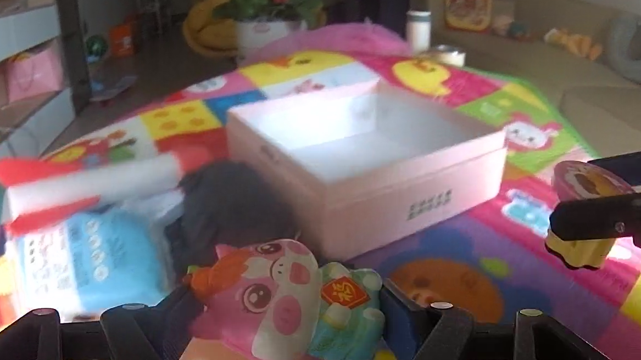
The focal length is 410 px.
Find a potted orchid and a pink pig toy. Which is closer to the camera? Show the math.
Potted orchid: pixel (270, 4), depth: about 132.2 cm
Pink pig toy: pixel (261, 294), depth: about 12.0 cm
Compare the depths: 12.0 < 132.2
Closer: pink pig toy
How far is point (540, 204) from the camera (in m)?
0.379
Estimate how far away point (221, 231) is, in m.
0.262
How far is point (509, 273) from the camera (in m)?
0.273
